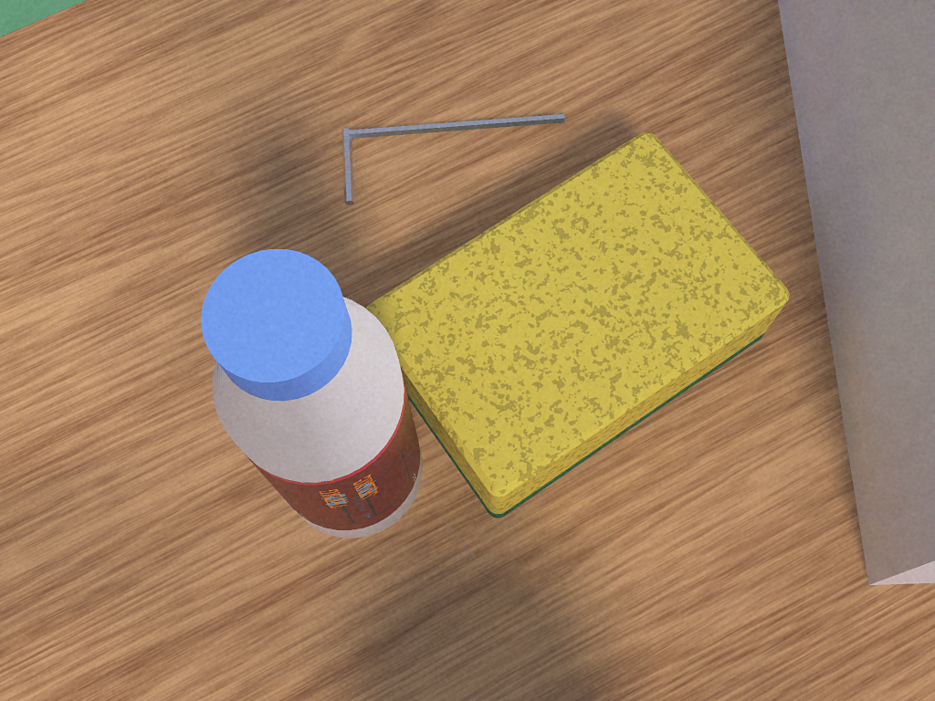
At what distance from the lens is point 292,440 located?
0.243 meters

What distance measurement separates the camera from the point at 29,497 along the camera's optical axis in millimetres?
351

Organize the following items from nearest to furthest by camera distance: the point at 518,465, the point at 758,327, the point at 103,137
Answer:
the point at 518,465 < the point at 758,327 < the point at 103,137

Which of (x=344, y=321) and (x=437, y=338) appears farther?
(x=437, y=338)

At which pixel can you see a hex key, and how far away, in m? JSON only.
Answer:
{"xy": [426, 129], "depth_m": 0.392}

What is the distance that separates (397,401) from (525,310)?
0.082 metres

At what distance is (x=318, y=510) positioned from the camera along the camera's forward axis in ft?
0.990

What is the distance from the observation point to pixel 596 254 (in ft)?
1.104

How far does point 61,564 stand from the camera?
34.3cm

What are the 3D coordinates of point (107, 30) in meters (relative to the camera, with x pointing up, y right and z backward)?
(0.125, -0.141, -0.413)

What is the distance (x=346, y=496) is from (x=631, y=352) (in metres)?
0.100

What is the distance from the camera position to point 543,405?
32.0 centimetres

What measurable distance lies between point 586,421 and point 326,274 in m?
0.121

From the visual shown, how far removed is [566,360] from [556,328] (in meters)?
0.011

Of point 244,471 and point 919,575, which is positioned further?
point 244,471

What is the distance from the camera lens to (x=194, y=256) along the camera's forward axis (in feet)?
1.245

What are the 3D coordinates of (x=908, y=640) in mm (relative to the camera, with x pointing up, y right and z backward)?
(-91, 138, -331)

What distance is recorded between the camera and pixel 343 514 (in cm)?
30.6
